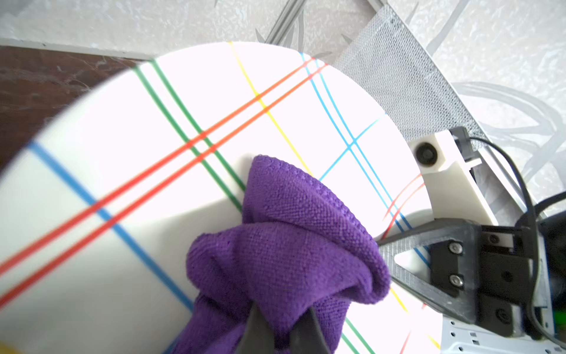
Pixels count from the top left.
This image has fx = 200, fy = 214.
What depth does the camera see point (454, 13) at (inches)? 17.5
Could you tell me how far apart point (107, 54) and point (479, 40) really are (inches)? 31.0
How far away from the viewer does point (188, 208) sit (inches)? 3.3
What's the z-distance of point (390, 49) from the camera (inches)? 20.1
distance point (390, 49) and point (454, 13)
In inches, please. 5.2
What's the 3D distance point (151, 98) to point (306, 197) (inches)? 2.8
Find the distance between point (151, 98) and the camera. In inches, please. 3.1
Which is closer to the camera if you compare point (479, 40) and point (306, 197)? point (306, 197)
